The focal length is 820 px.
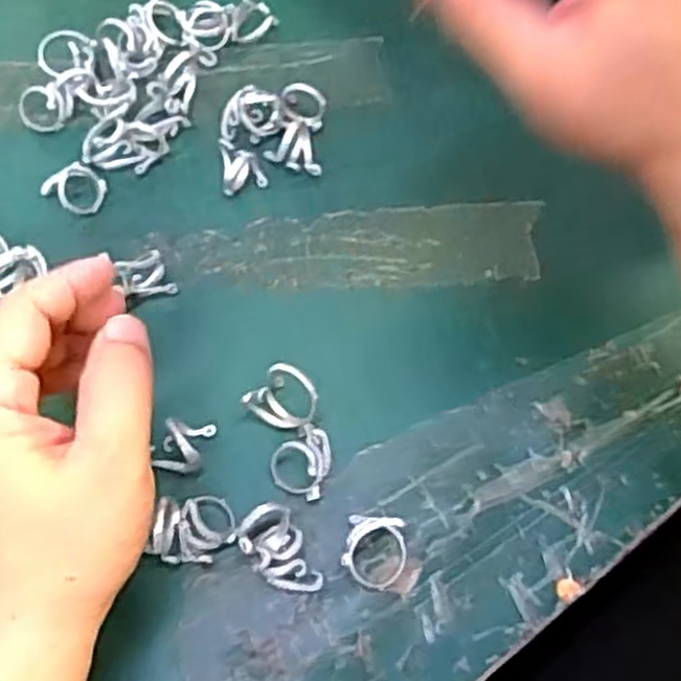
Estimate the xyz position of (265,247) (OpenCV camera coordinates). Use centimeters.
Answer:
(-3.4, -4.4, 37.8)

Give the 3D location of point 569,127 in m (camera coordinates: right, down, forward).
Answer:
(0.073, -0.068, 0.253)

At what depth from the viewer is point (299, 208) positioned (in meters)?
0.387

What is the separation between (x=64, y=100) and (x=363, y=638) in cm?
28.0

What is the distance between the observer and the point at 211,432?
0.339 metres

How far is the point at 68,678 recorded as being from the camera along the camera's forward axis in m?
0.247

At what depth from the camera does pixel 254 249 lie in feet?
1.239

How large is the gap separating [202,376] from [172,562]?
0.077 metres

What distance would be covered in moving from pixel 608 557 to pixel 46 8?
385 millimetres

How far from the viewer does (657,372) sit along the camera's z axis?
36.1cm

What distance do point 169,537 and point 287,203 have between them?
16.2 cm

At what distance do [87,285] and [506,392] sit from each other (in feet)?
0.590

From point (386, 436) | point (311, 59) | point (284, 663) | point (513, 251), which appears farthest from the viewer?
point (311, 59)

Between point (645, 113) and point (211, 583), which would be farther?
point (211, 583)

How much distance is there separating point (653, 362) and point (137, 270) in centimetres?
23.2

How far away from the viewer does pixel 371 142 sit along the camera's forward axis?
40.8 centimetres

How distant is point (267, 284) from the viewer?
37.1cm

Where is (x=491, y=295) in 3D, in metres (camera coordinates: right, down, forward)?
(0.070, -0.021, 0.374)

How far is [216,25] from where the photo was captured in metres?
0.420

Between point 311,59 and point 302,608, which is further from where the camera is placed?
point 311,59

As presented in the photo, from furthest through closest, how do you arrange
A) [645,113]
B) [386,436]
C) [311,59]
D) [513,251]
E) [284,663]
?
[311,59] > [513,251] > [386,436] > [284,663] > [645,113]

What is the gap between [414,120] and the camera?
41.4 cm

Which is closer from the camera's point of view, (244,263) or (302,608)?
(302,608)
